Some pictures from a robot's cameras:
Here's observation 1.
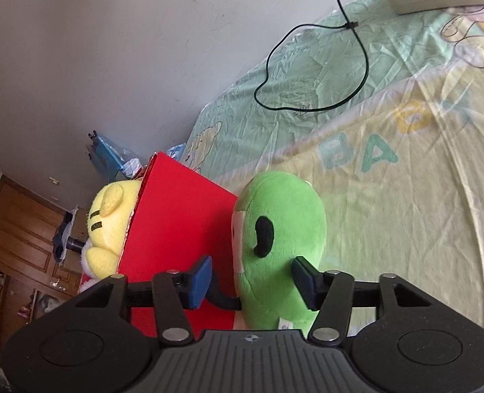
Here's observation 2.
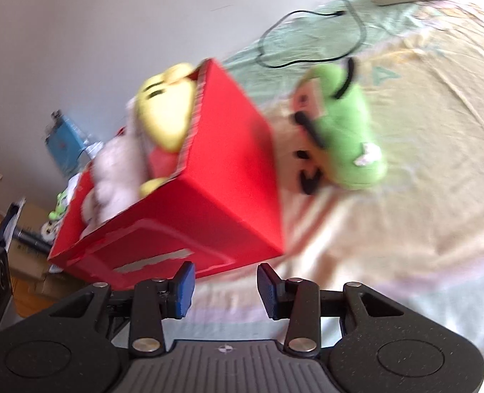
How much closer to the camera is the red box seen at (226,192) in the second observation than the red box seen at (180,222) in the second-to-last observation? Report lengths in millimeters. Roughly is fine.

50 millimetres

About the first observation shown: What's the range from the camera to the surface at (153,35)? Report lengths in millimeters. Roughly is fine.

about 506 millimetres

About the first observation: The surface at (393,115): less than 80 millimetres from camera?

no

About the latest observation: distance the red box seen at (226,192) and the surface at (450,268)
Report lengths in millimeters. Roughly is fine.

about 177 millimetres

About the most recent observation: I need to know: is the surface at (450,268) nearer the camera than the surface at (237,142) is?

yes

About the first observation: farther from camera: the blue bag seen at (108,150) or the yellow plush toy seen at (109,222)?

the blue bag

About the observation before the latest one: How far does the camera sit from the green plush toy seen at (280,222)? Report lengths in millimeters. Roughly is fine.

about 144 millimetres

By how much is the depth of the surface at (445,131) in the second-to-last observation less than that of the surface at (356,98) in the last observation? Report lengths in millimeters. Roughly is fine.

58 millimetres

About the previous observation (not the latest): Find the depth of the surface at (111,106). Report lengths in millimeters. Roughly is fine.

about 754 millimetres

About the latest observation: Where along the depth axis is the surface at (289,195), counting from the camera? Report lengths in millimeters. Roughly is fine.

about 279 millimetres

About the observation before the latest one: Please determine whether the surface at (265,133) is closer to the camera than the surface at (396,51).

no

